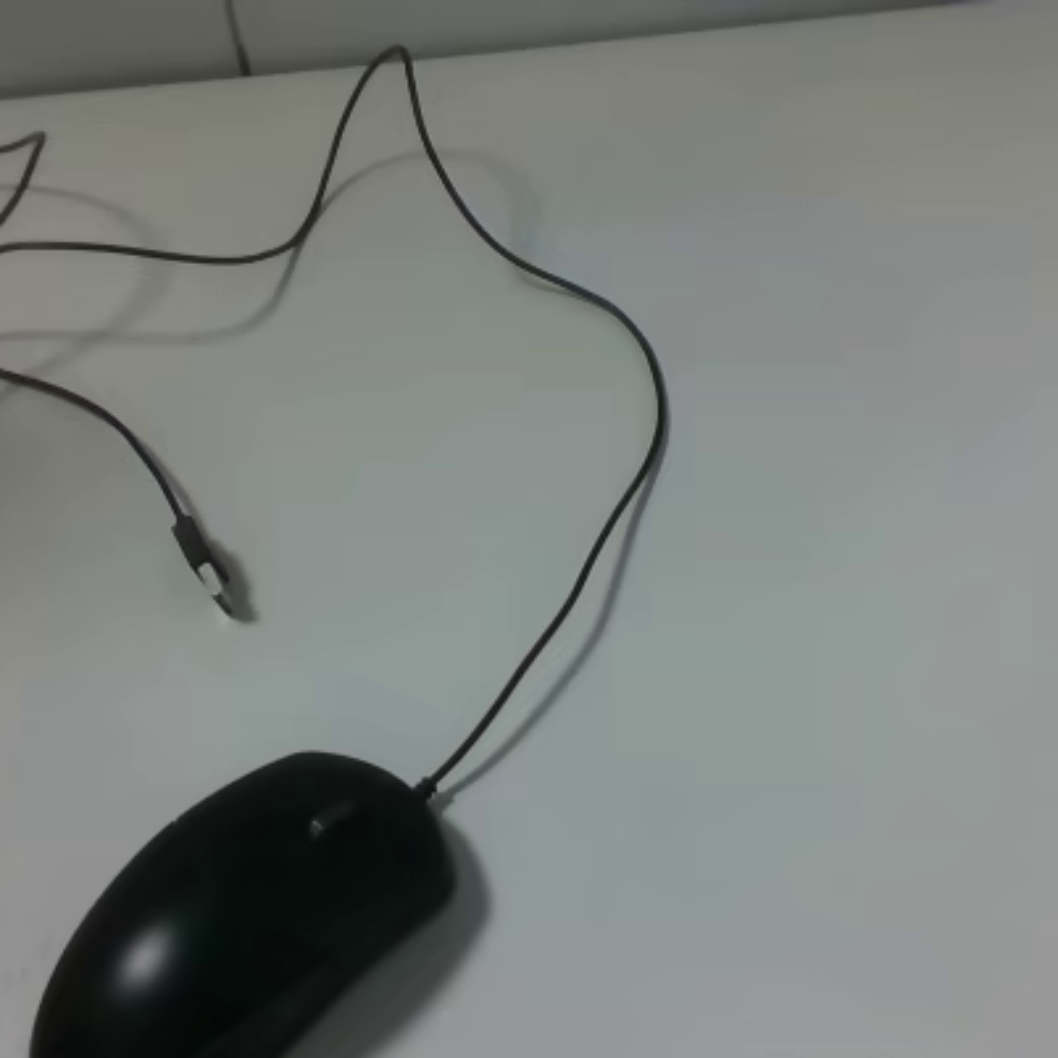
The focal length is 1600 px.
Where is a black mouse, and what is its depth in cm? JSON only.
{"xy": [251, 943], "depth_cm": 36.8}
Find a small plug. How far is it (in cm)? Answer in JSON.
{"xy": [217, 582], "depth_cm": 47.2}
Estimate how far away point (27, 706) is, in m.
0.459
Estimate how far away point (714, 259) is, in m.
0.570
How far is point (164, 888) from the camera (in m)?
0.373
